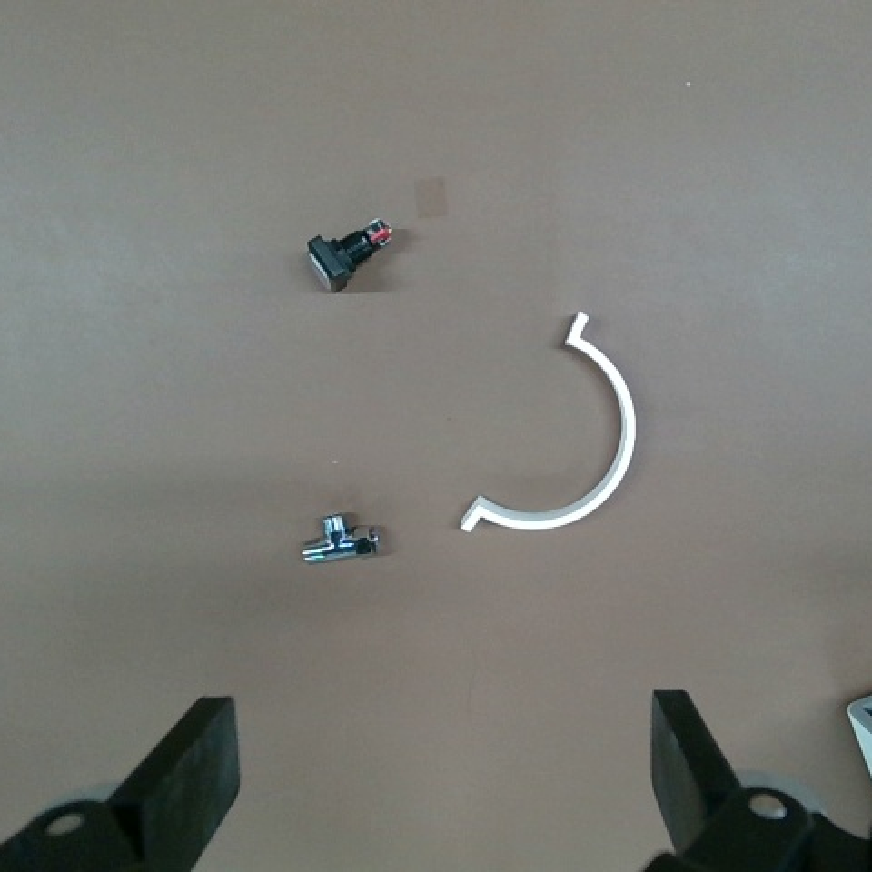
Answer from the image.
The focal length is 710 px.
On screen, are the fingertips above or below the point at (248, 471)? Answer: below
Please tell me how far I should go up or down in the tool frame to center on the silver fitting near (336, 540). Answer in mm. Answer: 52 down
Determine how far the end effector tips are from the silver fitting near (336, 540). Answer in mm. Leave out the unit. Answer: 426
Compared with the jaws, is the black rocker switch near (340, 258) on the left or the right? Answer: left
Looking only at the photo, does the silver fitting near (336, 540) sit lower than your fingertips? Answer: no
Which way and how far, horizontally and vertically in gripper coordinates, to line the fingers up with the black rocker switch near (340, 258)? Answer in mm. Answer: 104 left and 168 up
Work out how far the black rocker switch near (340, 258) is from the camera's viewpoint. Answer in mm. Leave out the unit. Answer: 524
